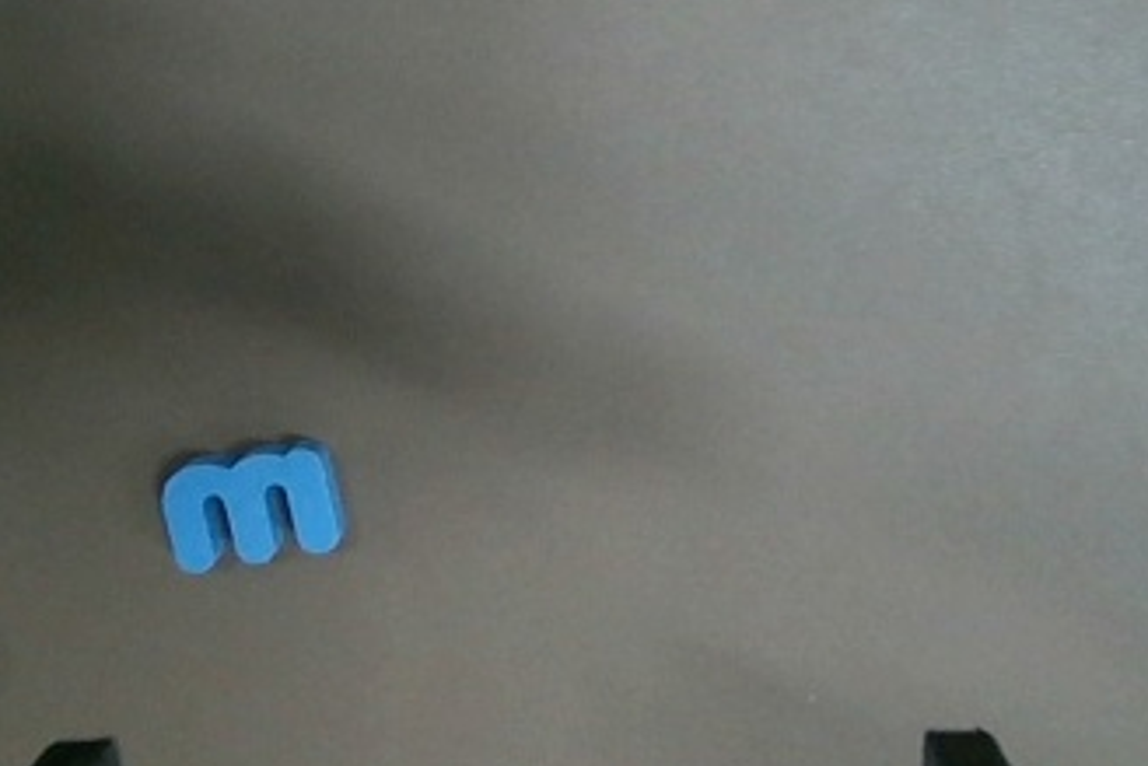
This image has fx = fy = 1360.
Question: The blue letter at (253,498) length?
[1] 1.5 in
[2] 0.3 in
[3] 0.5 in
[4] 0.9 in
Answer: [1] 1.5 in

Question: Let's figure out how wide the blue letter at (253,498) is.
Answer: 1.0 in

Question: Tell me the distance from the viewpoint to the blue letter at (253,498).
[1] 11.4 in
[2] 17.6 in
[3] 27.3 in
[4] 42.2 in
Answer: [1] 11.4 in

